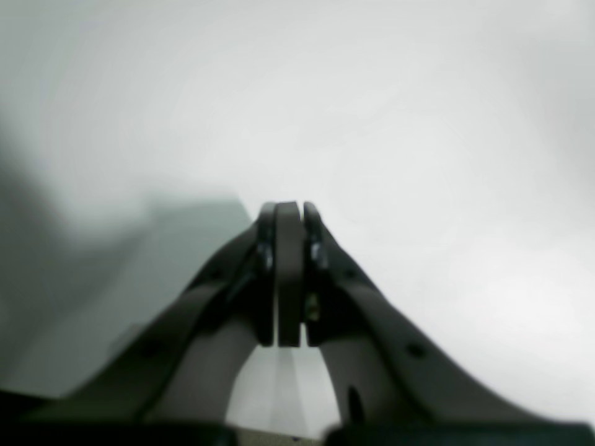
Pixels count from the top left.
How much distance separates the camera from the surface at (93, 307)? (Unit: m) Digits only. 0.157
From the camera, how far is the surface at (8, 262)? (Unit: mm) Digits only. 162
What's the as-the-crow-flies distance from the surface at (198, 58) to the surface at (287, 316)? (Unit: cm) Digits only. 13.3
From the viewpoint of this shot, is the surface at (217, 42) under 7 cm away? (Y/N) N.
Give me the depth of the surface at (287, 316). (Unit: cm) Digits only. 9.7
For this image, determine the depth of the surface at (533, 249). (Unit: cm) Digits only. 14.4
